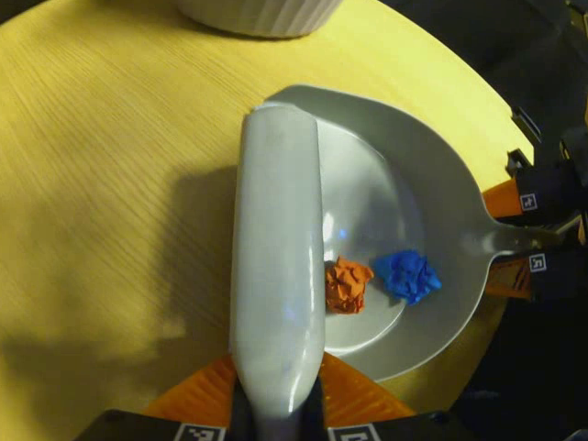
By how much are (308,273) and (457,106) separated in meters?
0.383

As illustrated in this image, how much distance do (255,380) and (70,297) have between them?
13.7 centimetres

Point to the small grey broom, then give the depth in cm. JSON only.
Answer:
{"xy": [277, 244], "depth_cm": 11.3}

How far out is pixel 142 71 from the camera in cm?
19.3

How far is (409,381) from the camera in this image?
217 millimetres

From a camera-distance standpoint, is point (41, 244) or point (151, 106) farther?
point (151, 106)

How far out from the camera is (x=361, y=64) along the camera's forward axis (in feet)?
0.953

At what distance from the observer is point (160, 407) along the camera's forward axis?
0.079 meters

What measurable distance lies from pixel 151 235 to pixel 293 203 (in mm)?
106

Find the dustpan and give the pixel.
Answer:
(418, 161)

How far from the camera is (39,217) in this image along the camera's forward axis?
0.139 m

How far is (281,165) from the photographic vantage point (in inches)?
4.93

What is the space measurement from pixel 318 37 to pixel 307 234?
300 mm

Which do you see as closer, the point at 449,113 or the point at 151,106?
the point at 151,106

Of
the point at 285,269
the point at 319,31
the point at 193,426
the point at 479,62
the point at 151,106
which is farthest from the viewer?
the point at 479,62

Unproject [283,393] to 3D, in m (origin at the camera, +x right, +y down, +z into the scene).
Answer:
(-0.003, 0.073, 0.092)

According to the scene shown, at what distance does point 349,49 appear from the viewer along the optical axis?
11.52 inches

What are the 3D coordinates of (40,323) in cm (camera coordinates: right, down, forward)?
(-16.5, 7.7, 12.7)

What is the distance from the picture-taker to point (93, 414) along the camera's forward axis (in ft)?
0.397
